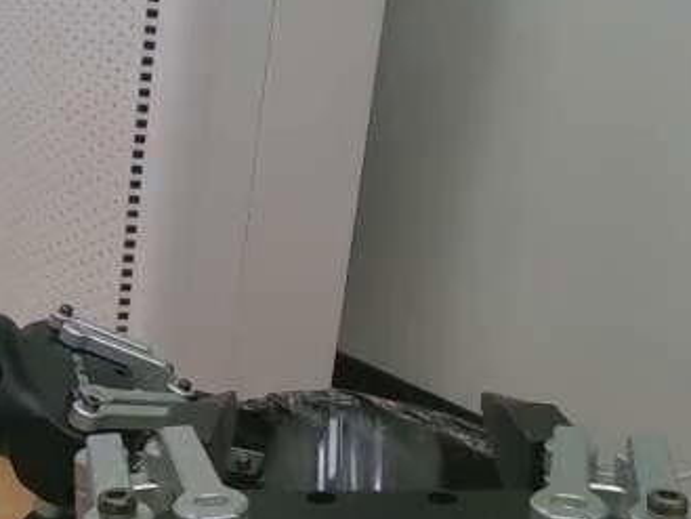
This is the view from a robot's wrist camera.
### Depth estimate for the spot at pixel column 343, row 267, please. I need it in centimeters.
94.8 cm

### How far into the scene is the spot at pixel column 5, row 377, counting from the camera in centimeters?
25.8 cm

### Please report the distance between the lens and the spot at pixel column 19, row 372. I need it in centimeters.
26.1 cm

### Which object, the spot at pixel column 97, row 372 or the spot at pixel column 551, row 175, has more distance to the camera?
The spot at pixel column 551, row 175

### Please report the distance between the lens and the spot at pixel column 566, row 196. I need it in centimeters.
103.9 cm

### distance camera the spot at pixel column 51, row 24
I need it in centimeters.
83.0 cm

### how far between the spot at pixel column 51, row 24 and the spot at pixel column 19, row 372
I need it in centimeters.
66.4 cm

